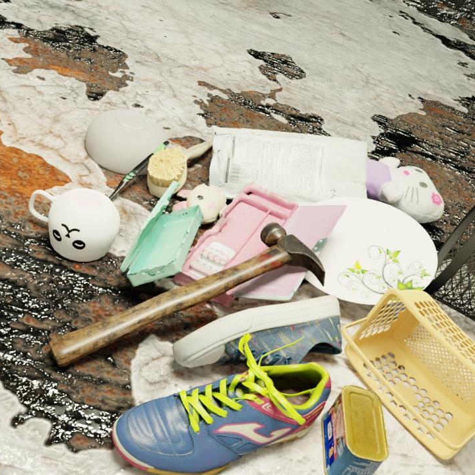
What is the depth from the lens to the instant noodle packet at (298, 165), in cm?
102.4
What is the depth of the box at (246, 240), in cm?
86.1
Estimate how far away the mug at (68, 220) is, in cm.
78.9
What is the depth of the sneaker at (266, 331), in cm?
73.2
